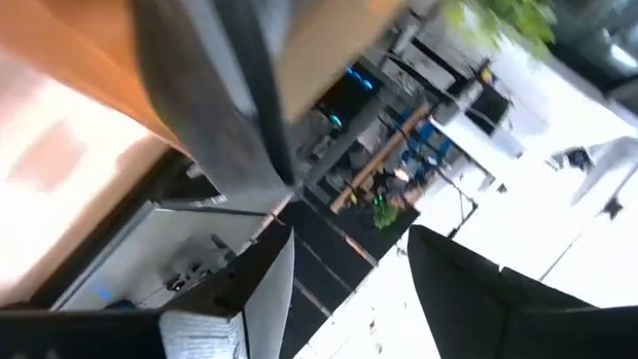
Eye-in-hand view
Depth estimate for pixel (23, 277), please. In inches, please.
9.8 inches

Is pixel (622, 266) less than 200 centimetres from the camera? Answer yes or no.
No

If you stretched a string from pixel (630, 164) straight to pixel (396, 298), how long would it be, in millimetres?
3470 millimetres

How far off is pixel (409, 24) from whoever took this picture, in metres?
3.793 metres

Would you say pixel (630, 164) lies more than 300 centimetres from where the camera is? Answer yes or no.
Yes

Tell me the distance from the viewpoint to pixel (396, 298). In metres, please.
4.461 metres

